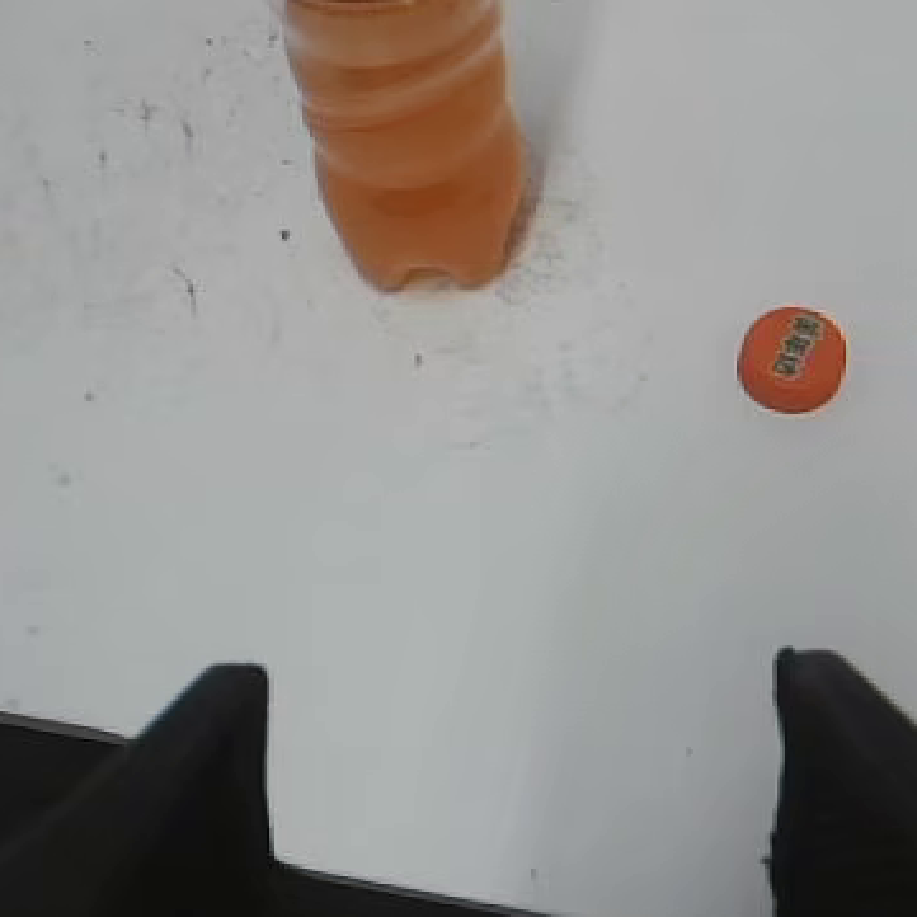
[INFO] range to the orange cap at (793, 359) from gripper tips: 239mm
[INFO] wrist-cam gripper alignment to the orange-filled bottle: 26mm left, 55mm up
[INFO] tool tip to the orange-filled bottle along axis: 200mm
